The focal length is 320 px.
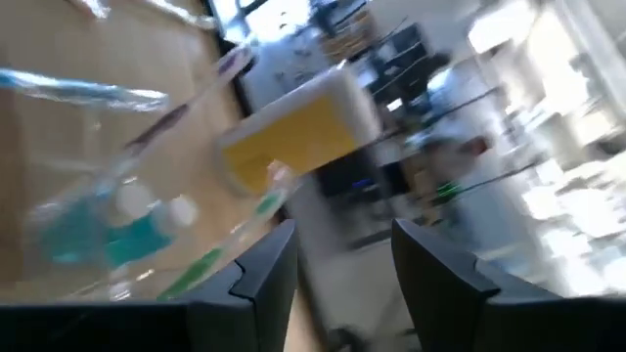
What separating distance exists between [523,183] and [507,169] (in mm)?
234

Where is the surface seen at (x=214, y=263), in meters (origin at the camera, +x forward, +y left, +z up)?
(0.222, 0.074, -0.062)

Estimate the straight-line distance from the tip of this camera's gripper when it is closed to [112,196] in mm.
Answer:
159

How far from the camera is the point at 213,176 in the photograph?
1.382 feet

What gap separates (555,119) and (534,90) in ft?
1.261

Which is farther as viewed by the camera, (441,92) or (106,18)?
(441,92)

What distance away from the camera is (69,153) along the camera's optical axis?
264 millimetres

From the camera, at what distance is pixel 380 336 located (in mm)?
3004

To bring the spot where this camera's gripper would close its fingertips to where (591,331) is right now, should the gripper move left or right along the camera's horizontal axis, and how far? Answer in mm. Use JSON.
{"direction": "right", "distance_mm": 22}

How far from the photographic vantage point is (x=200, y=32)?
21.07 inches

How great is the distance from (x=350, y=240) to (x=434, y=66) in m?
2.144

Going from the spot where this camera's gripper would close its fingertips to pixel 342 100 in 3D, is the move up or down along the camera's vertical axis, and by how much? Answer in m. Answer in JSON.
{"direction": "up", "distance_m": 0.103}

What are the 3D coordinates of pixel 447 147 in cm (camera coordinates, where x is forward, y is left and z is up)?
(339.3, -137.4, 30.3)

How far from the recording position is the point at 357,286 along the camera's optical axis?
3.026 meters

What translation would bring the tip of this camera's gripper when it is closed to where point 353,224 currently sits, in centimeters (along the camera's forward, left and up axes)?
(311.0, -33.7, -47.8)

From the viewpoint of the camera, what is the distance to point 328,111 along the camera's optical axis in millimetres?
366

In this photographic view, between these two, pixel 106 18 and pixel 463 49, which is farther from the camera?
pixel 463 49

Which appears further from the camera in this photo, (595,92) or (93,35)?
(595,92)

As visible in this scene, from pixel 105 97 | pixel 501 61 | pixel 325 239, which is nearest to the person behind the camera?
pixel 105 97

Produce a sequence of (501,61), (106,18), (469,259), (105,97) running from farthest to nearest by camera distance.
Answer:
1. (501,61)
2. (106,18)
3. (105,97)
4. (469,259)

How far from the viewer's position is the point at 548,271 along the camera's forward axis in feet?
11.195

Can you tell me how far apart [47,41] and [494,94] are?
4.008 metres

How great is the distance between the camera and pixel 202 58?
0.513 metres

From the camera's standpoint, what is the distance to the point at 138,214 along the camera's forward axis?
195mm

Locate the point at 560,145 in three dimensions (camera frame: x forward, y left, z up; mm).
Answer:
(3303, -2544, 318)

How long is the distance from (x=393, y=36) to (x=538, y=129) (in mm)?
1874

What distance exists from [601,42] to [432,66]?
4.763 ft
